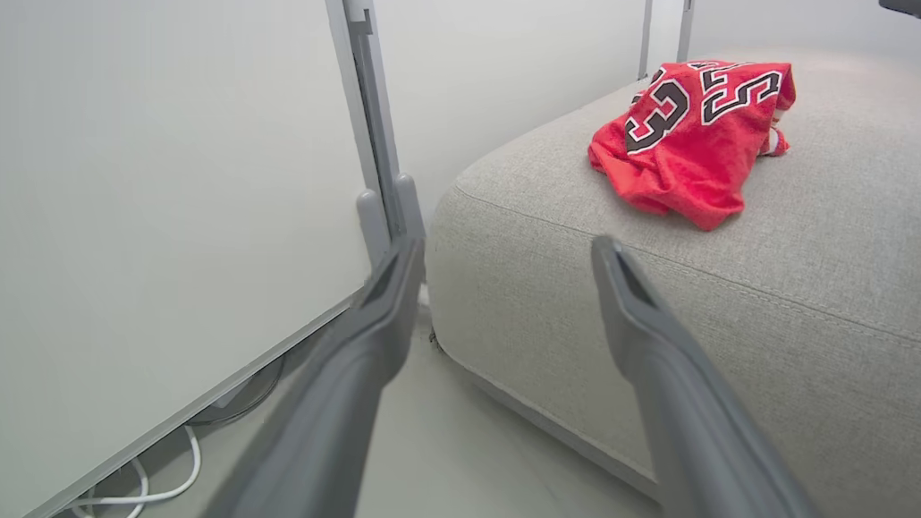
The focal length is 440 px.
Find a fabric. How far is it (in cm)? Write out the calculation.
Pixel: (678, 148)
Endpoints: (634, 206), (775, 64)
Span in the image = sqrt((775 - 634)^2 + (206 - 64)^2) = 200 px
Physical span ≈ 15.8 cm
Distance from the camera = focal length * physical span / span in the image = 440 * 15.8 / 200 = 34.8 cm
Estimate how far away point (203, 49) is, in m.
0.467
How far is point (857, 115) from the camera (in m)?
0.513
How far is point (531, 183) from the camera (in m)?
0.442
